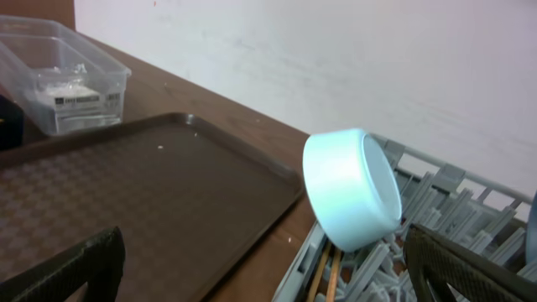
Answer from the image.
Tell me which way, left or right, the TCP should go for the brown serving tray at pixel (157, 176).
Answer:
left
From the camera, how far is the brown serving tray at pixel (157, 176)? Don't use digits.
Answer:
fifteen inches
